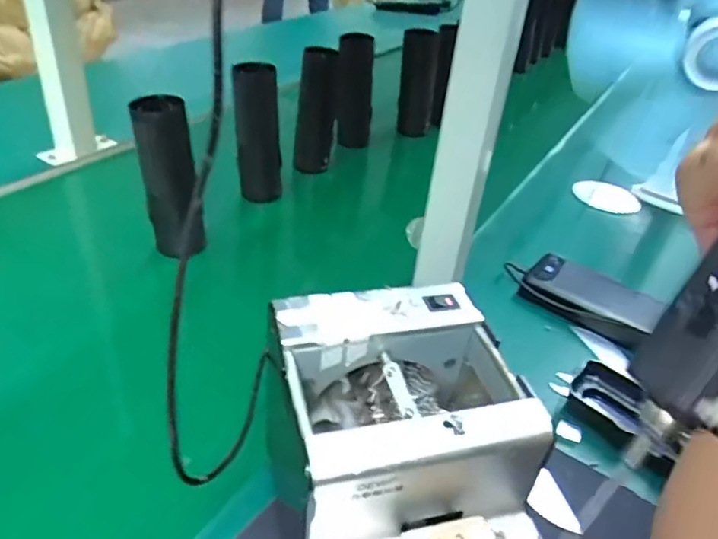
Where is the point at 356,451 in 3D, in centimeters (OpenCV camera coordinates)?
(-0.1, 8.4, 26.8)

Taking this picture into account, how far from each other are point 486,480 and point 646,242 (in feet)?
2.150

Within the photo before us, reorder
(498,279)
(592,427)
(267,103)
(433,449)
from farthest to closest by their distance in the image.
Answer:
(267,103)
(498,279)
(592,427)
(433,449)

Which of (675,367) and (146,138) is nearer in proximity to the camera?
(675,367)

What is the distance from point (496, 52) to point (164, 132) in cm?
33.8

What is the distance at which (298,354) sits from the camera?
12.70 inches

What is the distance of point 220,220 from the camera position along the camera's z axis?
2.496 feet

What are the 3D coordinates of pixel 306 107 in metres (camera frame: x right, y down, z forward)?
(-0.073, -0.227, 0.811)

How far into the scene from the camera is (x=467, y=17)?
0.436 meters

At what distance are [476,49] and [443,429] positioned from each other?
30.4 cm

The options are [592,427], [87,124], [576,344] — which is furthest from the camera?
[87,124]

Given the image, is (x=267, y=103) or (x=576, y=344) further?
(x=267, y=103)

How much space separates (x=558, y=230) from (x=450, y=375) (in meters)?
0.550

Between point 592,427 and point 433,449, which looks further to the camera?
point 592,427

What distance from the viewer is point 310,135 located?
2.725 ft

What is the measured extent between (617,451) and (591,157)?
1.781ft

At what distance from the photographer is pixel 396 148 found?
3.252ft

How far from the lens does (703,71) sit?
2.501 feet

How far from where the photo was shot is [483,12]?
42.1 cm

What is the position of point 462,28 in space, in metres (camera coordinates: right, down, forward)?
(0.080, -0.186, 0.447)

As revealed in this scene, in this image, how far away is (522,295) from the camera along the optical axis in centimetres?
62.6

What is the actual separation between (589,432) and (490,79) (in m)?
0.297

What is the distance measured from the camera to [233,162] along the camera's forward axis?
0.765 meters
